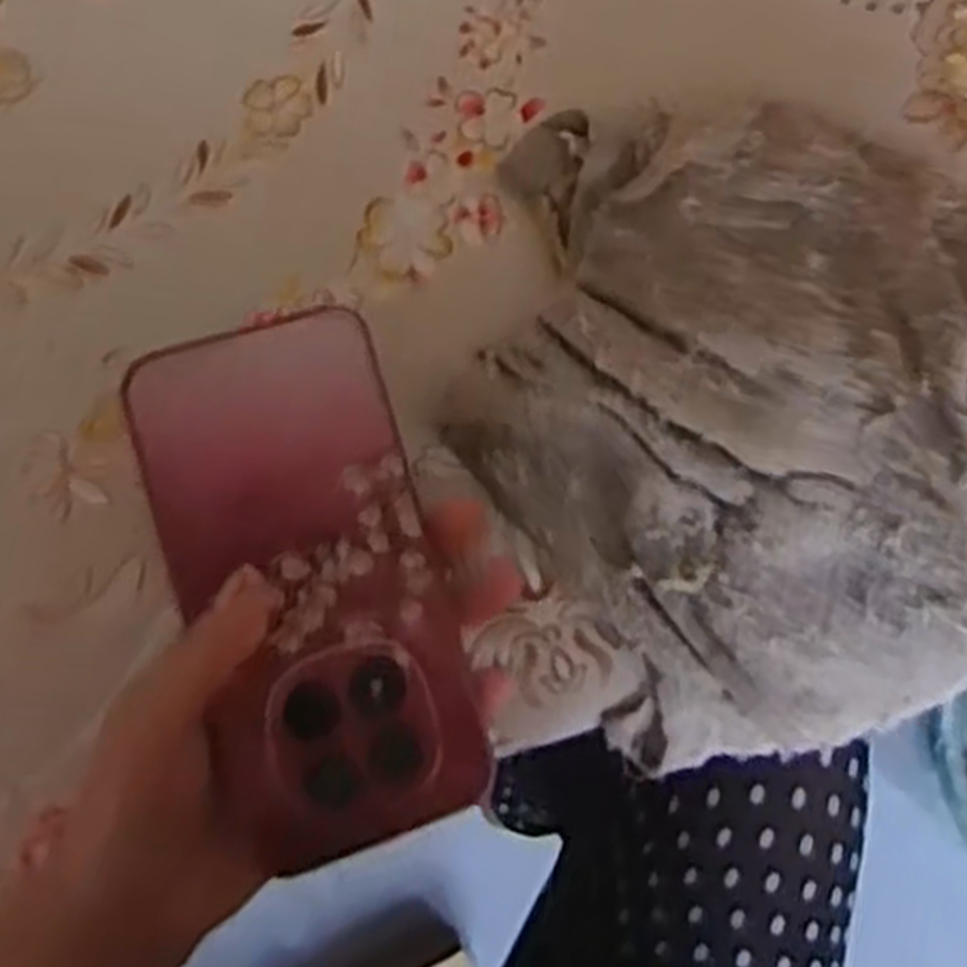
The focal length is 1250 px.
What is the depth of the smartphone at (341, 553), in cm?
38.9
